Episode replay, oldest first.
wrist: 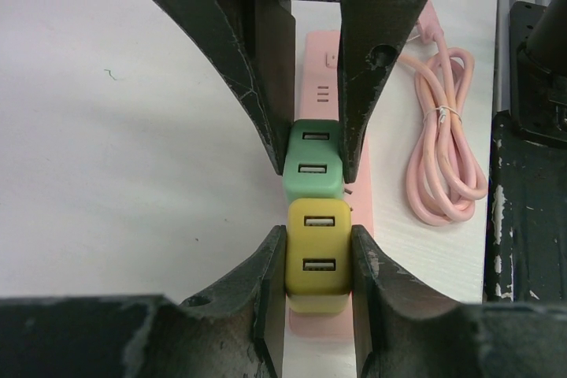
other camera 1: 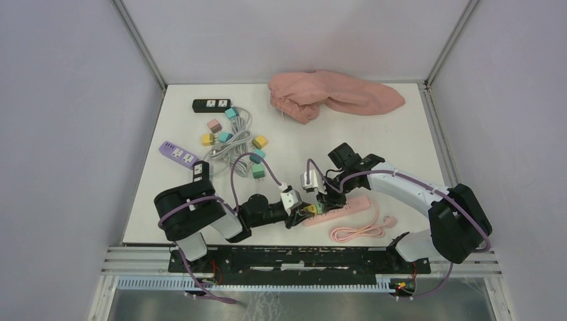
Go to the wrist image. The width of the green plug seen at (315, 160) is 24 mm.
